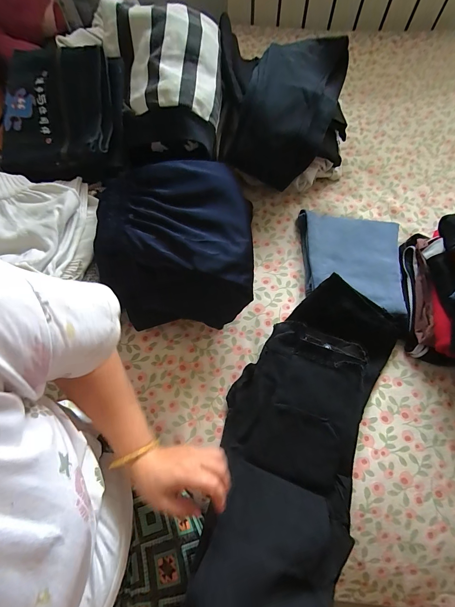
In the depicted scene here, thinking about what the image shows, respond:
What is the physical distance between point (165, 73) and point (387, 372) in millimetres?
666

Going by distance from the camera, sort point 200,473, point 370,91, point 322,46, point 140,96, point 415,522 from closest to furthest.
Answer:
1. point 200,473
2. point 415,522
3. point 140,96
4. point 322,46
5. point 370,91

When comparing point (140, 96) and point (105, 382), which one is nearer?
point (105, 382)

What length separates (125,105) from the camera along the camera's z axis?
0.524m

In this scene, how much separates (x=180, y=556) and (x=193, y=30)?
2.820ft

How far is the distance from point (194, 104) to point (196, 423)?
0.565 metres

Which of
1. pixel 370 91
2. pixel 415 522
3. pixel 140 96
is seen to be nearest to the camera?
pixel 415 522

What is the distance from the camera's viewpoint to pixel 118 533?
34.5cm

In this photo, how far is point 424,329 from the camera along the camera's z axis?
0.496 metres

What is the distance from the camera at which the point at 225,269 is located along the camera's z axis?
467 mm

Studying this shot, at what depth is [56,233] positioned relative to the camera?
459mm

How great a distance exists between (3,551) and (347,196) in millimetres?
756

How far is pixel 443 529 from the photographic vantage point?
0.417 meters

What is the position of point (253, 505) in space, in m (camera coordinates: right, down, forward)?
(0.037, 0.288, 0.390)

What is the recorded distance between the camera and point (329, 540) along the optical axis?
0.382m

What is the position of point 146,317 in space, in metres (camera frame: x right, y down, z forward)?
(-0.143, 0.025, 0.497)

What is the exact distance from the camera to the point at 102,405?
344mm

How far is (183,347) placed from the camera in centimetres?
54.7

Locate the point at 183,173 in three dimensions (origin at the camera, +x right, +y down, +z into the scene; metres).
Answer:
(-0.076, -0.226, 0.499)

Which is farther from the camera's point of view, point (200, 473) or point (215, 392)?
point (215, 392)

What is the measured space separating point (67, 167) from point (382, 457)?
29.95 inches

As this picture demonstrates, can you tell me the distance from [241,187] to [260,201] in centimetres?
5.4

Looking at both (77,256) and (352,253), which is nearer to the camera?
(77,256)
